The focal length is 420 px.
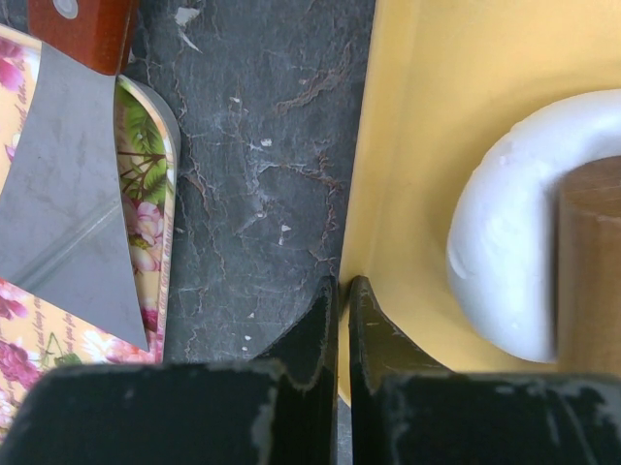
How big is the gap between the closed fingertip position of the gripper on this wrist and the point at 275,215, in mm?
35

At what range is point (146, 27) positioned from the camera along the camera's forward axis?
0.425 feet

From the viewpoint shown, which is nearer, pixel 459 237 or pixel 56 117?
pixel 459 237

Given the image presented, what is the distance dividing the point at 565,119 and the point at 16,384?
0.958 feet

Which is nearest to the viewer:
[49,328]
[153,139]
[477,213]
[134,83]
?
[477,213]

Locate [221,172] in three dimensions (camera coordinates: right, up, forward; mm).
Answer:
(-30, 20, 147)

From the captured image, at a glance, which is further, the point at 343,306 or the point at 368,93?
the point at 343,306

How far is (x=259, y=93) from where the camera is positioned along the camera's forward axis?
130 millimetres

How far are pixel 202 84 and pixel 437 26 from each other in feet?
0.237

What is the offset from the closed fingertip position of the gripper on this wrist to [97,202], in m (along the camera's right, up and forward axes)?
(-0.085, 0.029, 0.002)

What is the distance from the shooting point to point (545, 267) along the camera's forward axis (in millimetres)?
99

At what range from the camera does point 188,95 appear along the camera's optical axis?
0.137m

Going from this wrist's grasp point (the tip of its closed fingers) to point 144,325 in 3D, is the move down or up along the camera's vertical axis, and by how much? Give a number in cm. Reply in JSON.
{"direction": "down", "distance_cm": 2.2}

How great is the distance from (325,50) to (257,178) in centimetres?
4.8

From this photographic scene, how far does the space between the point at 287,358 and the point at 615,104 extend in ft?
0.300

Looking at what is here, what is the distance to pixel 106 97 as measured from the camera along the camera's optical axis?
0.124m

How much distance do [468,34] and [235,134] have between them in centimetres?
7.6

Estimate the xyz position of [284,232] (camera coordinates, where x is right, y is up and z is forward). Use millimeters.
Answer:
(-9, 0, 152)

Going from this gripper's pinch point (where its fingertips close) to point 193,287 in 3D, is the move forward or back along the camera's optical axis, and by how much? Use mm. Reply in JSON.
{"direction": "forward", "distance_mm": 30}

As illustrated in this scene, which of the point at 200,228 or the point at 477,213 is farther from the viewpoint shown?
the point at 200,228

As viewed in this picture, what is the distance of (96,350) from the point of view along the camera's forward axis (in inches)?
8.33

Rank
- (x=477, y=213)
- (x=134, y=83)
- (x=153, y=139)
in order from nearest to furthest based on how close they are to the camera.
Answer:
(x=477, y=213) → (x=134, y=83) → (x=153, y=139)

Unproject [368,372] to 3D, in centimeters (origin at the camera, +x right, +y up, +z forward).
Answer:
(1.0, -2.4, 7.0)

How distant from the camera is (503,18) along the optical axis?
0.099 meters

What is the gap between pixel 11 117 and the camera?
156 millimetres

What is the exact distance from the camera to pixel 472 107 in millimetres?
111
